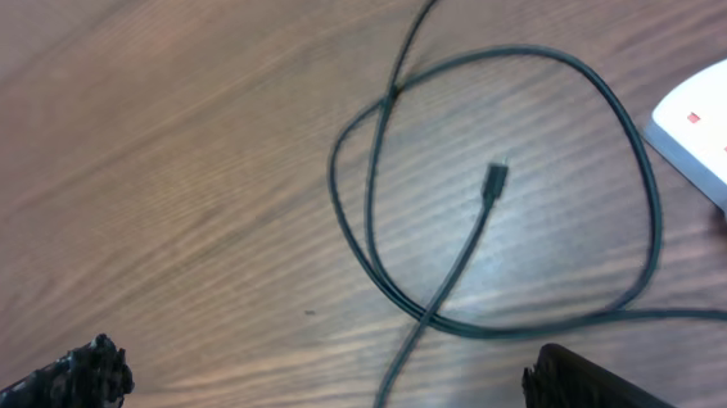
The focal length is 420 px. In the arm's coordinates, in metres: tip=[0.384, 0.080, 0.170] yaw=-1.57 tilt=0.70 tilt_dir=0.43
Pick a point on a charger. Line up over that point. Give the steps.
Charger: at (695, 131)
Where the gripper would land: (430, 321)
Offset right in the picture ≈ 0.138 m
Offset up in the picture ≈ 0.097 m
Picture right, in the arm's axes = (cos(yaw), sin(yaw)) = (cos(-1.57), sin(-1.57)) = (0.001, -1.000)
Picture up, in the arm's axes = (-sin(yaw), cos(yaw)) = (1.000, 0.001)
Move = offset right · picture right + offset up · picture up = 0.138 · (0.001, -1.000) + 0.097 · (1.000, 0.001) = (0.097, -0.138) m
Target = tip + move = (0.384, 0.080) + (0.097, -0.138) = (0.481, -0.058) m
Distance to move = √(0.097² + (-0.138)²) = 0.169 m
Lined up to begin with (within 0.02 m)? 0.169 ≥ 0.02, so no
